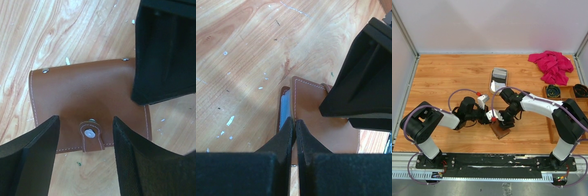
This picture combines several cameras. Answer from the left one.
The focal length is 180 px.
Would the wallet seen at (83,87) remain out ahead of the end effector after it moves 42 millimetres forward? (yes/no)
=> no
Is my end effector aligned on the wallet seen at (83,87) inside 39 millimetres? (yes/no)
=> yes
